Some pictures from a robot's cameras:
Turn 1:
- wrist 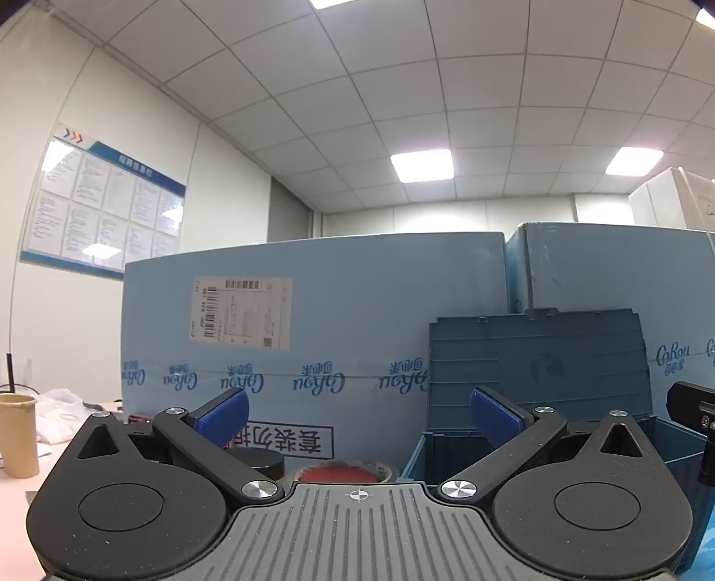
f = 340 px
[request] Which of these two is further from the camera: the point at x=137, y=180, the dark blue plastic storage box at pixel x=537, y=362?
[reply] point at x=137, y=180
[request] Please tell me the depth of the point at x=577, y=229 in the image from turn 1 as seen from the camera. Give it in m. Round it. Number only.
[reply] 0.3
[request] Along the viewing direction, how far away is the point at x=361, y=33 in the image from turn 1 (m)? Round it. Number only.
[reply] 1.6
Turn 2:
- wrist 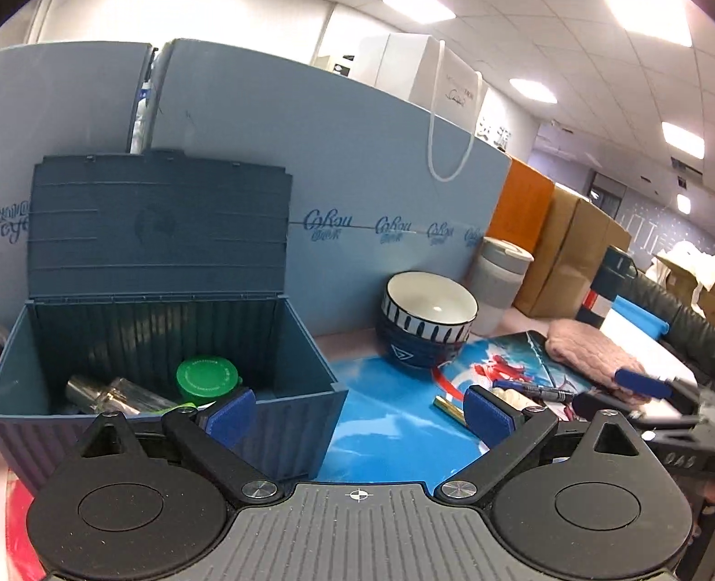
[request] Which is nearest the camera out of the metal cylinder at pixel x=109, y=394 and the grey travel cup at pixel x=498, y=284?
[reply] metal cylinder
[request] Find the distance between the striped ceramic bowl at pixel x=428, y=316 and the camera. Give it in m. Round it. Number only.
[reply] 0.3
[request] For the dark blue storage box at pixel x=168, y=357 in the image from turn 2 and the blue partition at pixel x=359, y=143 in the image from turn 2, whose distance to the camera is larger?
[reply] blue partition
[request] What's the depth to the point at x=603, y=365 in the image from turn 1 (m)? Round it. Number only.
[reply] 0.2
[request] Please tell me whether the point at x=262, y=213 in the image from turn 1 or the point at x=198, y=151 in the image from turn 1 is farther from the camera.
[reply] point at x=262, y=213 in the image from turn 1
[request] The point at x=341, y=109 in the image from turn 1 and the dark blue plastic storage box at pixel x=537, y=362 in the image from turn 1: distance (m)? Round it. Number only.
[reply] 2.6
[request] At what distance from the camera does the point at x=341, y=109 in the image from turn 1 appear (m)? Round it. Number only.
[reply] 2.4
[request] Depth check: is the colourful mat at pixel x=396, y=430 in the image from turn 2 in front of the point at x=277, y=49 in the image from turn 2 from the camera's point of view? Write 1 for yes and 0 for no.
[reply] 1
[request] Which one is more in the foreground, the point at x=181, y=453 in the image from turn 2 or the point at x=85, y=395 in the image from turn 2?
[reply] point at x=181, y=453 in the image from turn 2
